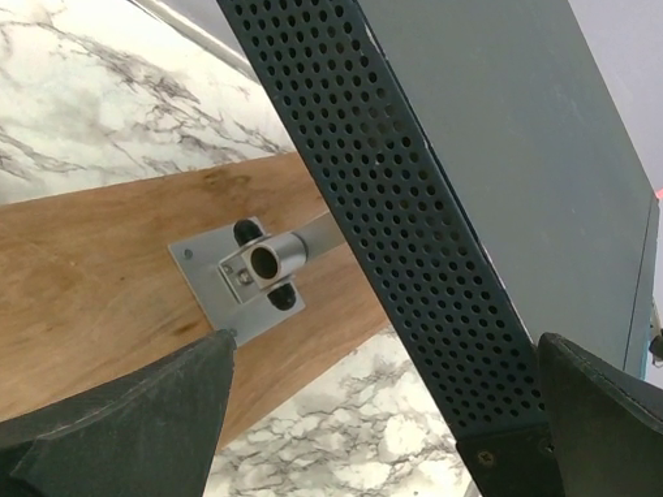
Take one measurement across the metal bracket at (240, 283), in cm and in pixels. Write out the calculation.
Physical size ~ 9.9 cm
Edges: (210, 231), (266, 329)
Apparent size = sqrt((266 - 210)**2 + (329 - 231)**2) = 113 px
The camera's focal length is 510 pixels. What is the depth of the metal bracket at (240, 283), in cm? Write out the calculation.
Depth = focal length * physical size / apparent size = 510 * 9.9 / 113 = 44.7 cm
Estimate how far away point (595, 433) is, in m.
0.105
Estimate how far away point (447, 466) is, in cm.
60.4
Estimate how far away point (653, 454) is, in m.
0.081
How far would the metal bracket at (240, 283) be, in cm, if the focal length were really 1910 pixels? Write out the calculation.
Depth = focal length * physical size / apparent size = 1910 * 9.9 / 113 = 167.3 cm
